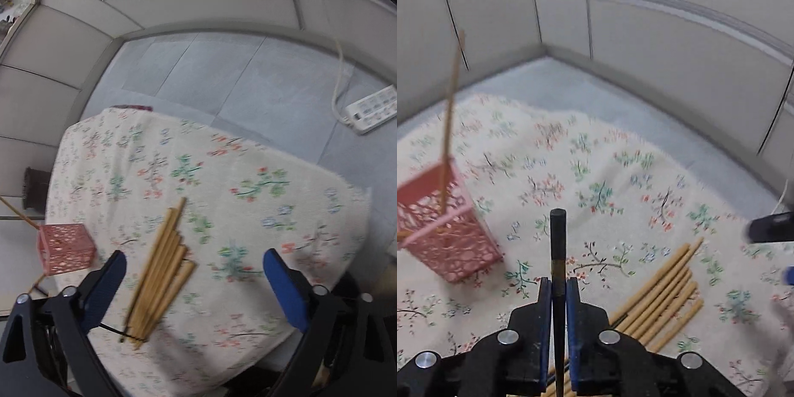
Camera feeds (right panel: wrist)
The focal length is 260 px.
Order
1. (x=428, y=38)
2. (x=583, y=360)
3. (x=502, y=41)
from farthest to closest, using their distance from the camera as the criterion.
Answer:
(x=502, y=41) → (x=428, y=38) → (x=583, y=360)

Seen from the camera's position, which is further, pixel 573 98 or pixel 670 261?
pixel 573 98

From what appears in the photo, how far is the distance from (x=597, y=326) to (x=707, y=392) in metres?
0.043

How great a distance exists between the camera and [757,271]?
256 mm

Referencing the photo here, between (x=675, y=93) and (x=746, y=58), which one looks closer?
(x=746, y=58)

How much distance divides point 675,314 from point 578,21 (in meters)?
1.079

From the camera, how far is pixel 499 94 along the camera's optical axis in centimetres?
101.2

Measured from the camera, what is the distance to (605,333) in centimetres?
7.4

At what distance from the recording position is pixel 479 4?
0.835 meters

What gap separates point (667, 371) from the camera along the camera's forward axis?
0.202ft

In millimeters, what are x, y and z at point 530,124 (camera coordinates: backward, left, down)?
(-395, 100, -118)

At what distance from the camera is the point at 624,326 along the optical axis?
22.2 cm

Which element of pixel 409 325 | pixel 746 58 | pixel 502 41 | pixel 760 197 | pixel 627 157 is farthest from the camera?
pixel 502 41

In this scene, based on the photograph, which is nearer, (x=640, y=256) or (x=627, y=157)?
(x=640, y=256)

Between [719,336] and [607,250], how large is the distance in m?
0.151

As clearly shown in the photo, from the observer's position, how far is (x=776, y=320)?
8.58 inches

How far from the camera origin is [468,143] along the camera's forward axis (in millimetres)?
381

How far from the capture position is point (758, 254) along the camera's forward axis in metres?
0.269

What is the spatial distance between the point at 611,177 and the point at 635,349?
27.5 centimetres

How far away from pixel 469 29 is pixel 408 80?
350mm

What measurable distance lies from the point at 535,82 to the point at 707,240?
1.033 m

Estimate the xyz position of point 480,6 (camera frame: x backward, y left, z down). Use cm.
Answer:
(-84.3, 45.8, -86.0)

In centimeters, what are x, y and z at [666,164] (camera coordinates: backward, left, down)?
(-35.3, -9.8, -4.7)
